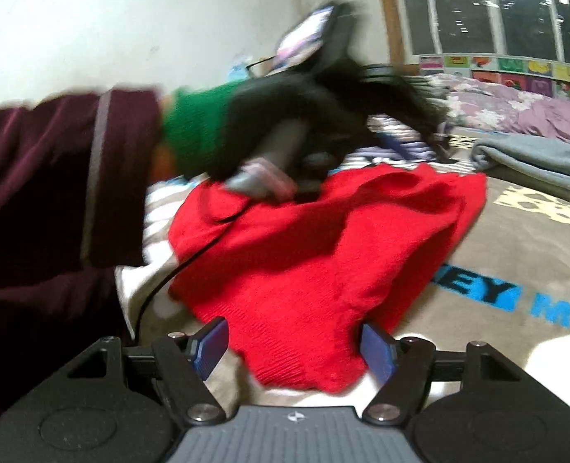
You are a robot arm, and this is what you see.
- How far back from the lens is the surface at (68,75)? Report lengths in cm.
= 120.1
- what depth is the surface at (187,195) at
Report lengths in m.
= 0.485
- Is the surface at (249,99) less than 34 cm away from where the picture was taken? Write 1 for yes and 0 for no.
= 1
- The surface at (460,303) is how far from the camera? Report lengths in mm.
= 168
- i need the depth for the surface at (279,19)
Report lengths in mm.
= 1938
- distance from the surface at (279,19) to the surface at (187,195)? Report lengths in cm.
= 213.1
